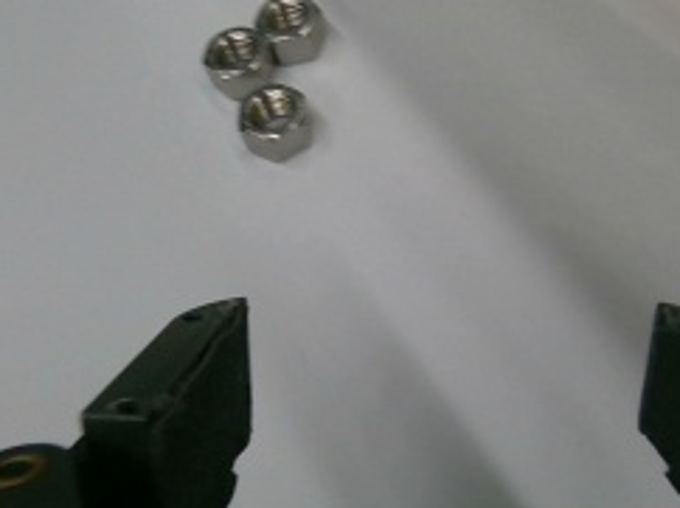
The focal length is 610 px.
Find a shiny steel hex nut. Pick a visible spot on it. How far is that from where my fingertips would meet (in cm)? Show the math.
Where the fingertips would meet: at (435, 327), depth ~ 11.2 cm
Shiny steel hex nut: at (240, 63), depth ~ 21.2 cm
Ahead = object depth - fingertip depth = 21.2 - 11.2 = 10.0 cm
Right of the fingertips ~ -6.0 cm
Down from the fingertips ~ -8.6 cm
Total distance = sqrt(ahead**2 + right**2 + down**2) = sqrt(10.0**2 + (-6.0)**2 + (-8.6)**2) = 14.5 cm
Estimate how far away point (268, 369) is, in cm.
16.8
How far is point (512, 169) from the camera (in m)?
0.184
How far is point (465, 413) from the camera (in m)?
0.158
